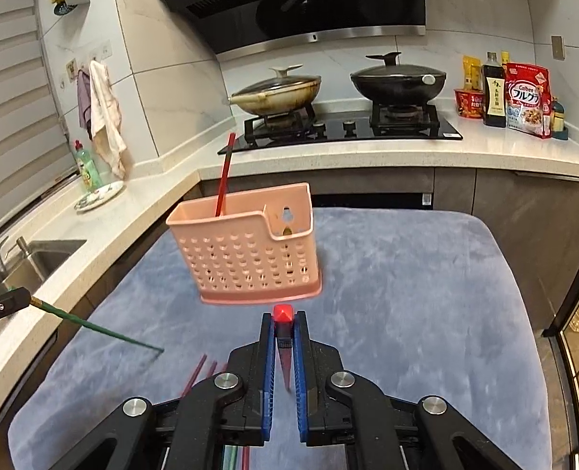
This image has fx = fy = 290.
1. Out of the spot at pixel (153,278) and the spot at pixel (75,209), which one is the farther away?
the spot at pixel (75,209)
2. Distance from camera: which is greater, the spot at pixel (509,259) or the spot at pixel (349,313)?
the spot at pixel (509,259)
3. Between the spot at pixel (426,246) and the spot at pixel (68,257), which is nearer the lens?
the spot at pixel (426,246)
